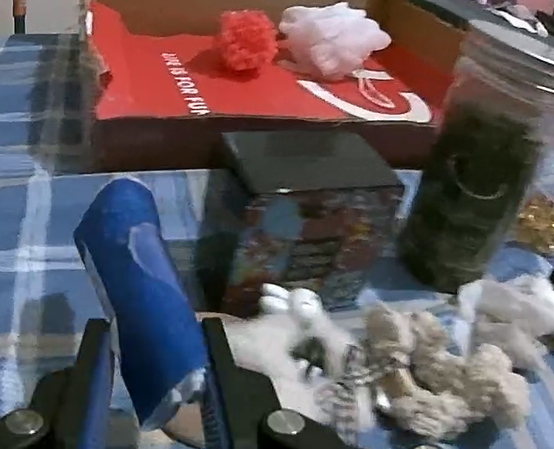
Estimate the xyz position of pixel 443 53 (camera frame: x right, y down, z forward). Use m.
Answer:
(0.182, -0.172, 0.458)

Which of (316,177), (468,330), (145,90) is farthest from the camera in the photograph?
(145,90)

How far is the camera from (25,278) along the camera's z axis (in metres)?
0.179

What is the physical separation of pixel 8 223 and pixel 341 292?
158mm

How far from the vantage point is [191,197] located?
246 mm

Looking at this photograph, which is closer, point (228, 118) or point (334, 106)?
point (228, 118)

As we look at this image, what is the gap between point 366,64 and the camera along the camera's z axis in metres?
0.517

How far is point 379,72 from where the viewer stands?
503 millimetres

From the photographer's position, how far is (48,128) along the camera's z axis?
0.277 m

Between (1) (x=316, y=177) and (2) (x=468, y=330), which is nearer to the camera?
(1) (x=316, y=177)

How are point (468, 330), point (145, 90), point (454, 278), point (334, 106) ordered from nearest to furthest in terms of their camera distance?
point (468, 330) → point (454, 278) → point (145, 90) → point (334, 106)

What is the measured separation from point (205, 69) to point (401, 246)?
0.242 m

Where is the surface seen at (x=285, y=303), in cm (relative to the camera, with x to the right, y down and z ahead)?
(0.4, 2.9, 17.5)

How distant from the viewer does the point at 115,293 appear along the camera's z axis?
11.1 centimetres

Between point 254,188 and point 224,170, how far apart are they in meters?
0.025

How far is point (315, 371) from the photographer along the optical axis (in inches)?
6.50

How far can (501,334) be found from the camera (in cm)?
20.5

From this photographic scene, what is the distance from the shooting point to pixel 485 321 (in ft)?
0.705

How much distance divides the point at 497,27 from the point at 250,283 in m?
0.169

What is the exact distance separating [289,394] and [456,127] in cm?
13.9

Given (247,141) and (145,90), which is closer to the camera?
(247,141)

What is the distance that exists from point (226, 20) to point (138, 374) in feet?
1.105

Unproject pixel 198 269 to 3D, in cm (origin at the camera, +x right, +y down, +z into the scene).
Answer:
(-3.4, 2.0, 20.9)
